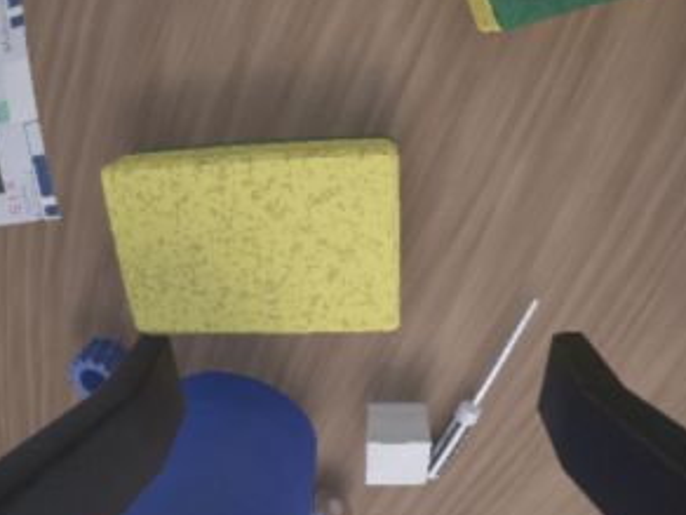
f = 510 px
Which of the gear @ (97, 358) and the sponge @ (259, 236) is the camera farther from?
The gear.
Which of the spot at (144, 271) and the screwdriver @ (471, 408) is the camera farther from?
The screwdriver @ (471, 408).
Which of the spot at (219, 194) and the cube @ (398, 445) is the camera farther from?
The cube @ (398, 445).
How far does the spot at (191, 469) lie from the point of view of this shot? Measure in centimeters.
Approx. 17.9 cm.
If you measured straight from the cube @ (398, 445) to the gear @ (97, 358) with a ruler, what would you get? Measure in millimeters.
Approx. 144 mm.
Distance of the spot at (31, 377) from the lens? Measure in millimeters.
Approx. 248 mm.
